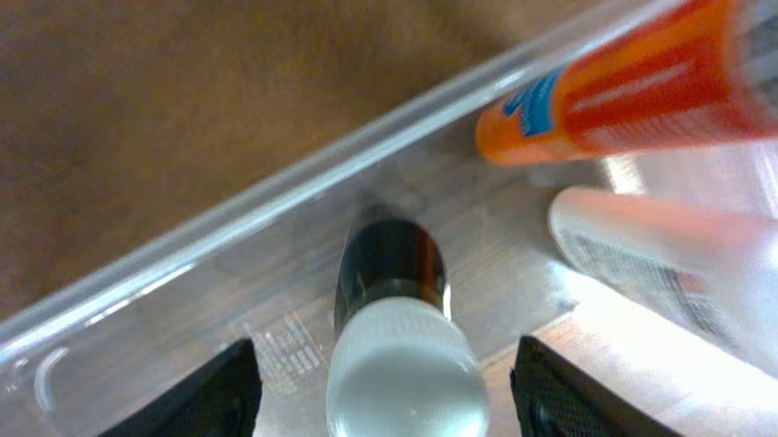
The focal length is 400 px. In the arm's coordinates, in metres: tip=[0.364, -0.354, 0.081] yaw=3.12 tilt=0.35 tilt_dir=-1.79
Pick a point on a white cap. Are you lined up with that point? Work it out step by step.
White cap: at (406, 390)
Where the gripper would land: (386, 358)
Error right in the image ~ 0.003 m
Error up in the image ~ 0.002 m
Image right, in the arm's axes = (cos(yaw), sin(yaw)) = (cos(3.12), sin(3.12)) = (-1.000, 0.022)
Image up, in the arm's axes = (-sin(yaw), cos(yaw)) = (-0.022, -1.000)
Move = error right * image right + error up * image up = 0.003 * (-1.000, 0.022) + 0.002 * (-0.022, -1.000) = (-0.003, -0.002) m
Goal = tip + move = (0.364, -0.354) + (-0.003, -0.002) = (0.361, -0.356) m
Length of the move = sqrt((-0.003)**2 + (-0.002)**2) = 0.004 m
Lined up (within 0.02 m)? 0.004 < 0.02, so yes
